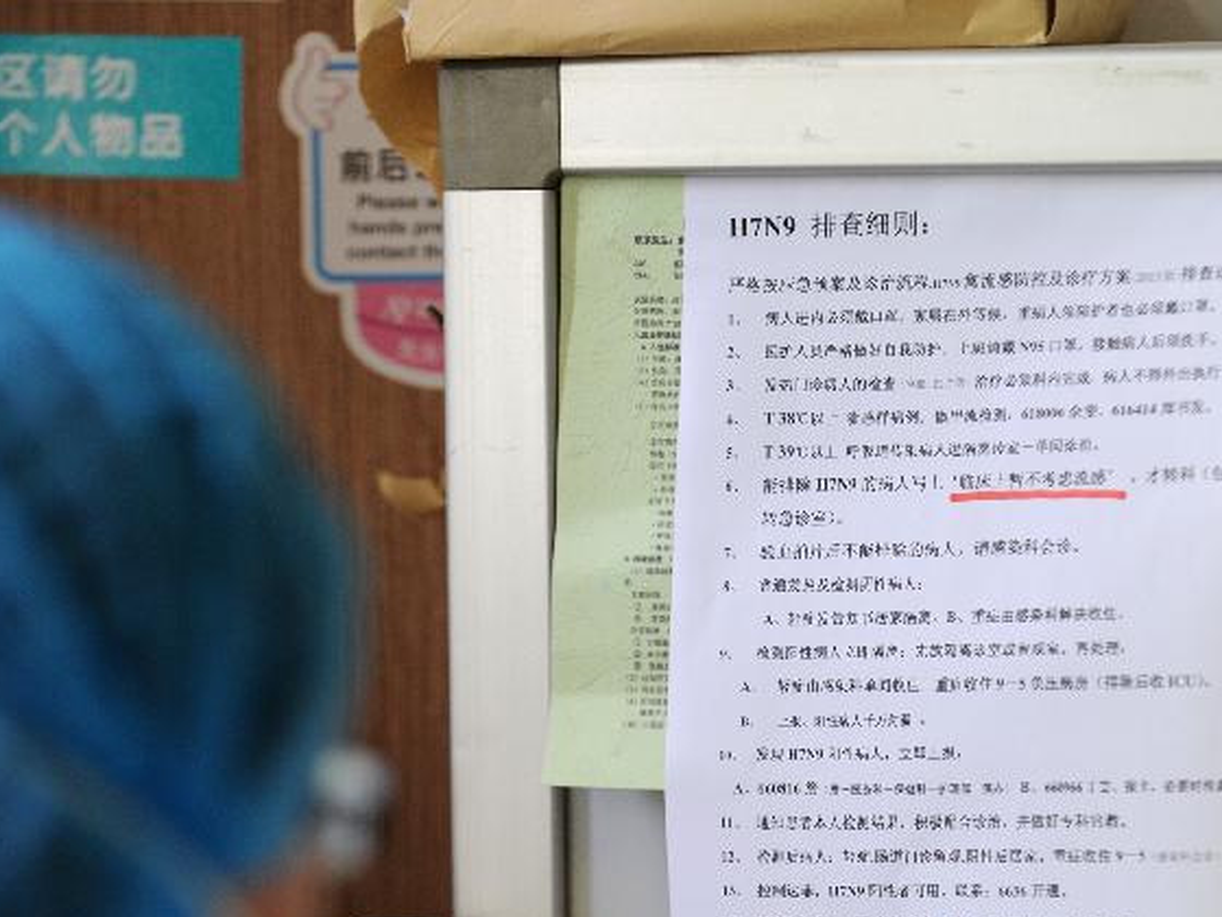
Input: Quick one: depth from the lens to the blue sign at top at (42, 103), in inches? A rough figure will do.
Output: Approximately 64 in
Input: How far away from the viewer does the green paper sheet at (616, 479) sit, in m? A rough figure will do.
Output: Approximately 1.16 m
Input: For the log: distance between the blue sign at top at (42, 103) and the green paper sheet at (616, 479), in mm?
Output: Approximately 585 mm
